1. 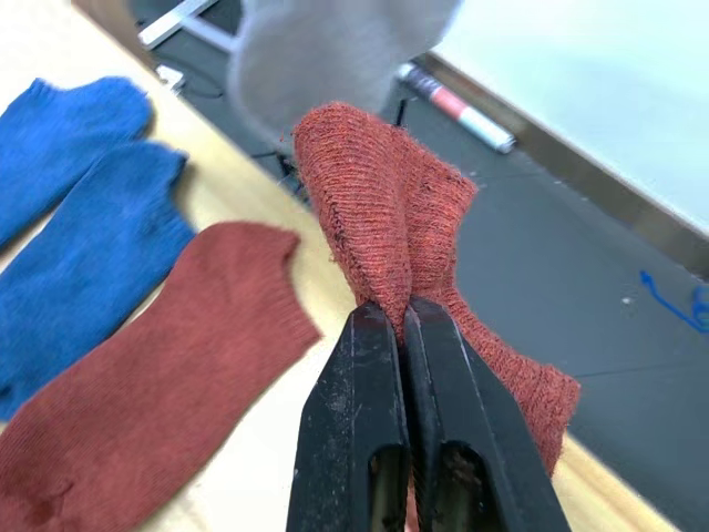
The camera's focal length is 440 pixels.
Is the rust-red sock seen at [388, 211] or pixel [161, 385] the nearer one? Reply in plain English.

From the camera's viewpoint, the closer of the rust-red sock seen at [388, 211] and pixel [161, 385] is the rust-red sock seen at [388, 211].

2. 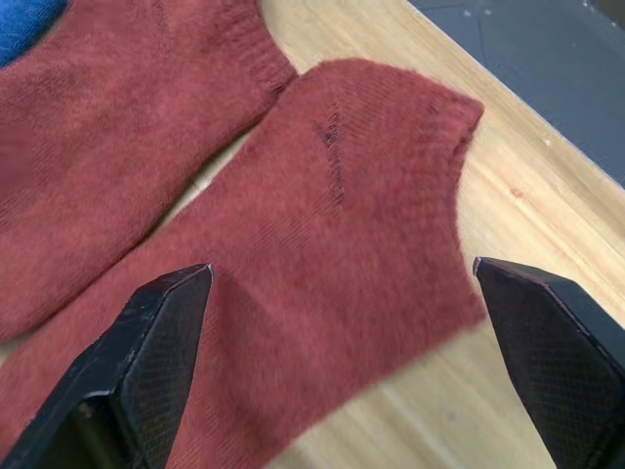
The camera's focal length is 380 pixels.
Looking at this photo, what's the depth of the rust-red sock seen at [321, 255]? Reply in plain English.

The range from the camera to the rust-red sock seen at [321, 255] is 4.7 inches.

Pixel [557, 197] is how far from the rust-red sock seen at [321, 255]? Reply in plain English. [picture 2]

Taking depth into account, the rust-red sock seen at [321, 255] and pixel [557, 197] are 3.2 inches apart.

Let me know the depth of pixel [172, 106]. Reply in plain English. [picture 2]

Relative to the camera, pixel [172, 106] sits at a depth of 5.2 inches.

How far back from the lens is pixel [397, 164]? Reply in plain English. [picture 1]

The depth at pixel [397, 164] is 4.6 inches.

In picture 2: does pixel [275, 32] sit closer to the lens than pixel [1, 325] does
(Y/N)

N.

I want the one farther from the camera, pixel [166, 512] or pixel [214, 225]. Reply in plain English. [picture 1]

Of pixel [166, 512] and pixel [214, 225], the one with the larger depth is pixel [214, 225].

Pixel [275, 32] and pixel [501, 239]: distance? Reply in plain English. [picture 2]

The 3D distance between pixel [275, 32] and pixel [501, 239] comes to 4.3 inches.

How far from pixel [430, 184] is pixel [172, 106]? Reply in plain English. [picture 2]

Taking depth into account, pixel [172, 106] and pixel [430, 184] are 3.6 inches apart.

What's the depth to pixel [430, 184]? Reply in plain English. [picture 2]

Looking through the camera, pixel [430, 184] is about 4.8 inches away.

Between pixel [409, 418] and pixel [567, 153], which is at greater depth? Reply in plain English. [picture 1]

In terms of distance to the camera, between pixel [409, 418] and pixel [567, 153] the larger belongs to pixel [567, 153].

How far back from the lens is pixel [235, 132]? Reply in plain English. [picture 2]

The camera sees pixel [235, 132] at a depth of 5.2 inches.

